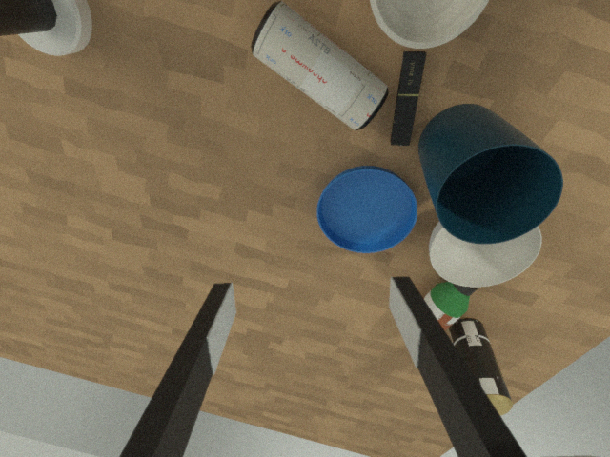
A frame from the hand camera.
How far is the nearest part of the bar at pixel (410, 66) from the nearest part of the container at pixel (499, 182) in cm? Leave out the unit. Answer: 1.1
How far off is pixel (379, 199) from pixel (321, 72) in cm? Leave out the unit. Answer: 18.0
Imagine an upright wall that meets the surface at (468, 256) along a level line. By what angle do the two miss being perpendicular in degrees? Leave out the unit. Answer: 42
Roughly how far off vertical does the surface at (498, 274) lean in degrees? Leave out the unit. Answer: 10
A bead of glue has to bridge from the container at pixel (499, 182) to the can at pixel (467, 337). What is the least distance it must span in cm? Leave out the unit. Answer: 25.0
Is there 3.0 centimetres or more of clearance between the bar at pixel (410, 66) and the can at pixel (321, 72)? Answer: No.
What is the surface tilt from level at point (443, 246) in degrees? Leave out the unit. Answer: 42
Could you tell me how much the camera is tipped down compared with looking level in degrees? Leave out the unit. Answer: 54
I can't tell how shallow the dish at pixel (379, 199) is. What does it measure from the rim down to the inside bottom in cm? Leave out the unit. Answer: 1.5
